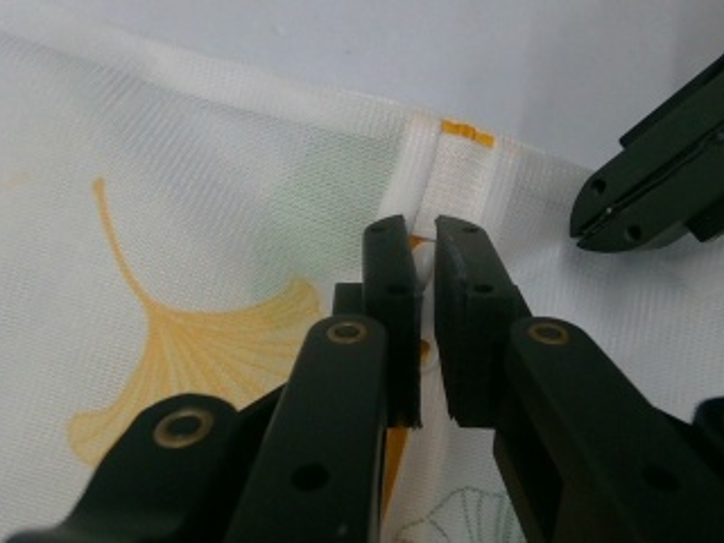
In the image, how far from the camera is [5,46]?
12.2 cm

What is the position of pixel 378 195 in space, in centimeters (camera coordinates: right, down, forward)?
(0.4, -1.7, 11.2)

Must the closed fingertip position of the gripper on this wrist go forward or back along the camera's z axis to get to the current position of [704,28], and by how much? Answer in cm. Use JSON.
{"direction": "forward", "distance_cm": 2.2}

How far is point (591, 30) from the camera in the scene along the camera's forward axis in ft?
0.43

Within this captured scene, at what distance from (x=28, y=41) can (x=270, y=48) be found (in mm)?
58

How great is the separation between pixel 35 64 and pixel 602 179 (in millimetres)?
133

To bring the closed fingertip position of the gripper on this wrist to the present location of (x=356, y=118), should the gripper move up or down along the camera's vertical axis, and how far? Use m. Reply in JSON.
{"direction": "up", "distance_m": 0.039}

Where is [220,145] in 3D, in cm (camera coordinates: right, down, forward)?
(-3.3, -2.9, 11.5)

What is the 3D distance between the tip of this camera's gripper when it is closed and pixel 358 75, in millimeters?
56

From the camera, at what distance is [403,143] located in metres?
0.11

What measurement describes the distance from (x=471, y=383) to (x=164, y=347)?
6.5 cm

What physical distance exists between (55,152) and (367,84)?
0.07 meters

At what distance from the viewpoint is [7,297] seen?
0.10 metres

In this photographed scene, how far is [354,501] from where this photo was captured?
41mm

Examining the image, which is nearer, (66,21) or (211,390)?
(211,390)

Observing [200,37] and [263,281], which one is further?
[200,37]

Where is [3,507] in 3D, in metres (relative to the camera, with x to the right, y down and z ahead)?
(-0.065, 0.043, 0.091)

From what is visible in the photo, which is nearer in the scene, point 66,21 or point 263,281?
point 263,281

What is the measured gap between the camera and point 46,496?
0.303 ft

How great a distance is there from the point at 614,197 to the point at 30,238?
121 millimetres

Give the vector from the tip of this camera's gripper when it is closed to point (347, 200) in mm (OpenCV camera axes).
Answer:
(-19, -18, 1)

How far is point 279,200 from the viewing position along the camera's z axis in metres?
0.11

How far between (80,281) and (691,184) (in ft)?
0.40

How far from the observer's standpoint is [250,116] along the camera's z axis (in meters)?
0.12

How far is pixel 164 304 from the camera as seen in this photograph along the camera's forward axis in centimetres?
10.3
